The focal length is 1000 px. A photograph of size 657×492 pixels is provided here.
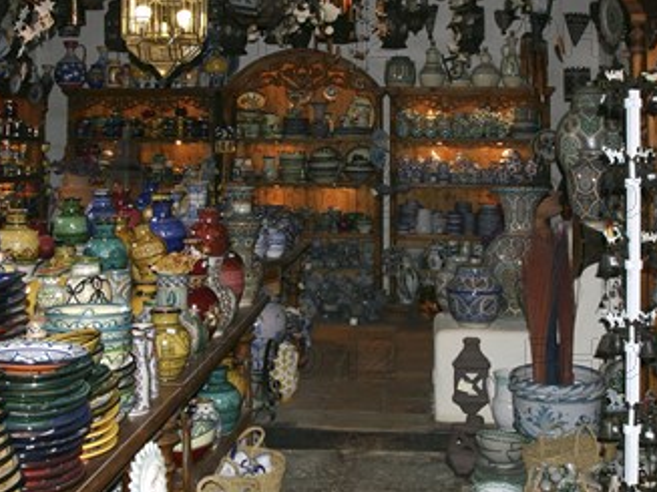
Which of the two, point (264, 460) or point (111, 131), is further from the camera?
point (111, 131)

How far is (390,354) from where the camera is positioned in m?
7.15

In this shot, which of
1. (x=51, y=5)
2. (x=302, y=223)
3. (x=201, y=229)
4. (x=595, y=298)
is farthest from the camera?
(x=302, y=223)

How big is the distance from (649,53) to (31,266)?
3.06 m

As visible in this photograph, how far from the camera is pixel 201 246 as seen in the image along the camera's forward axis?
3794mm

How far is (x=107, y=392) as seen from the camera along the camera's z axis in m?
2.17

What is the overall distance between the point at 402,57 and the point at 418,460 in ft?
14.1

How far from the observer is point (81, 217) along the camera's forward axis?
302 centimetres

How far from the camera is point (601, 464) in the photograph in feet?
13.4

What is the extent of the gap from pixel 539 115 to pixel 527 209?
2.70 meters

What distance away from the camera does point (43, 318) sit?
2397 mm

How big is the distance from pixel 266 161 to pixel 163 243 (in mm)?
5147

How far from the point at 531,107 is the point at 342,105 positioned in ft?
5.41

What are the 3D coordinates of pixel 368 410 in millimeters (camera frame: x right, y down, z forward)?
(236, 969, 5902)

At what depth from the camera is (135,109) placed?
893 centimetres

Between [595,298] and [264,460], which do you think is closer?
[264,460]

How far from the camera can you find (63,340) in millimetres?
2100

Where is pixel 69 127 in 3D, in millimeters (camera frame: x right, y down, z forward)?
(-2281, -1044, 8739)

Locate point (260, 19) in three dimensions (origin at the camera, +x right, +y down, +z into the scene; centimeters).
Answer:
(-41, -135, 591)

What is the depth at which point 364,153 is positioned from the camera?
8.42 metres

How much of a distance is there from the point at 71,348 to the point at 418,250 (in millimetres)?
6593

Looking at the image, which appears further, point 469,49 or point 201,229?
point 469,49

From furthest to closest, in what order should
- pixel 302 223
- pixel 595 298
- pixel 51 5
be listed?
pixel 302 223 > pixel 51 5 > pixel 595 298
